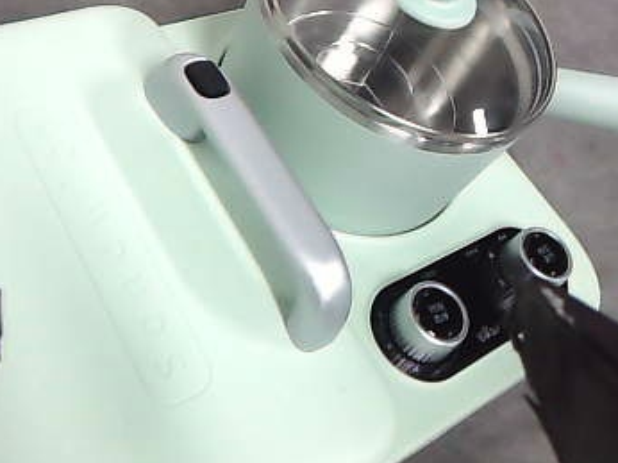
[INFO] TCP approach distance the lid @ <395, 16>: 11.3 inches.
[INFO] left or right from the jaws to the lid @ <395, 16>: Right.
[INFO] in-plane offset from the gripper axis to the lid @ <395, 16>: 2.6 inches right and 1.0 inches down.
